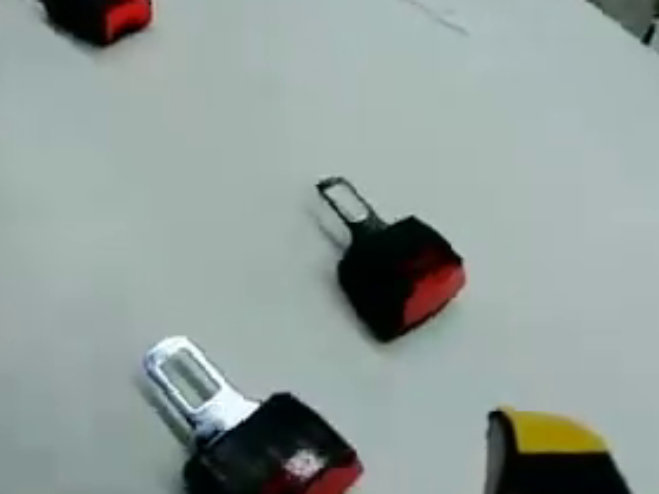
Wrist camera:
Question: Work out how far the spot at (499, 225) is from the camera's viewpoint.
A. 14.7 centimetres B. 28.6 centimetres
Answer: B. 28.6 centimetres

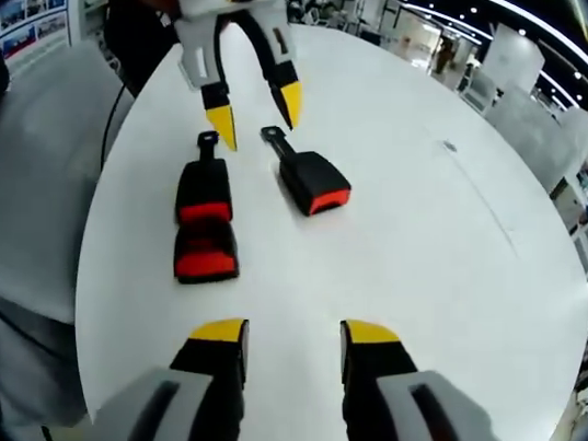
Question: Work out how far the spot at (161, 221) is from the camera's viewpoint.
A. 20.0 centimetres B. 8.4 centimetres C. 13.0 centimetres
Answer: A. 20.0 centimetres

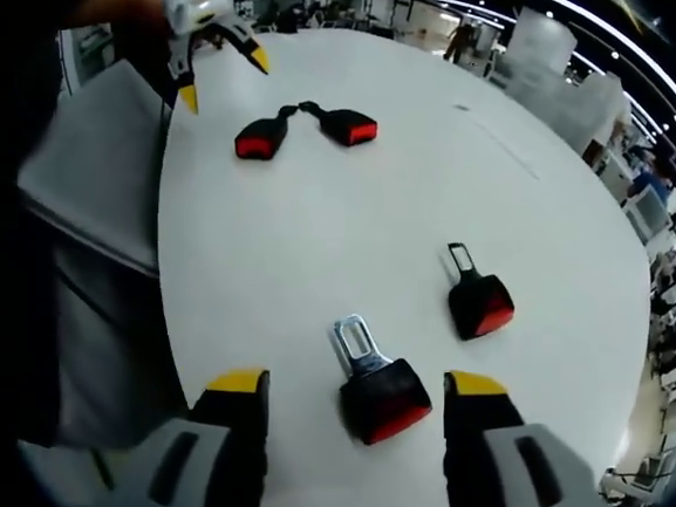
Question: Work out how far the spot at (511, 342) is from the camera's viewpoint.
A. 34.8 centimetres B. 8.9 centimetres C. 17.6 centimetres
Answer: C. 17.6 centimetres

